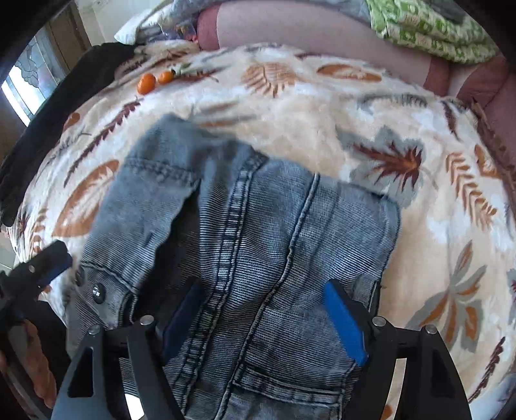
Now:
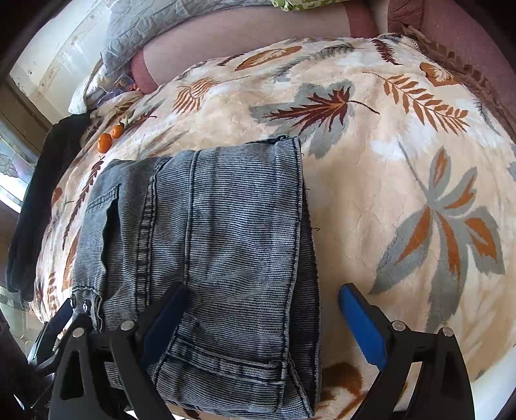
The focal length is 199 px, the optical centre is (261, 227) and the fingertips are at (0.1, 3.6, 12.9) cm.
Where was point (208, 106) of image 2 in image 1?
[293, 103]
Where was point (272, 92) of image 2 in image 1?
[356, 121]
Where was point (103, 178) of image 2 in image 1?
[157, 136]
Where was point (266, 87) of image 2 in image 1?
[350, 111]
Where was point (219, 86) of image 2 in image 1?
[307, 86]
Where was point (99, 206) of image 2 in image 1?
[155, 175]
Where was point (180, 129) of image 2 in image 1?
[250, 110]
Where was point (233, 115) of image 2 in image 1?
[320, 128]
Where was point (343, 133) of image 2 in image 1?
[412, 200]
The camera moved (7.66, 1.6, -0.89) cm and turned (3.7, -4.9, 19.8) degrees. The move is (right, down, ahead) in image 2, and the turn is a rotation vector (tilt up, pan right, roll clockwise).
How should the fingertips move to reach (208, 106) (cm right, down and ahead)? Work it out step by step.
In image 1: (293, 103)
Lens distortion: too large to triangulate
Estimated depth ≈ 22.7 cm
Right of the camera ≈ -7.2 cm
Down from the camera ≈ -16.4 cm
From the fingertips = (right, down, depth) − fingertips = (-7.2, -16.4, 22.7) − (0.1, 3.6, 12.9) = (-7.3, -20.0, 9.8) cm
If I closed now, would that point be between the fingertips? no
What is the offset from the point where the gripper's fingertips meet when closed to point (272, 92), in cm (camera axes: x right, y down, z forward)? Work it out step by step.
In image 1: (356, 121)
Lens distortion: too large to triangulate
Estimated depth ≈ 22.4 cm
Right of the camera ≈ 1.5 cm
Down from the camera ≈ -18.3 cm
From the fingertips = (right, down, depth) − fingertips = (1.5, -18.3, 22.4) − (0.1, 3.6, 12.9) = (1.4, -21.9, 9.5) cm
If I closed now, would that point be between the fingertips? no
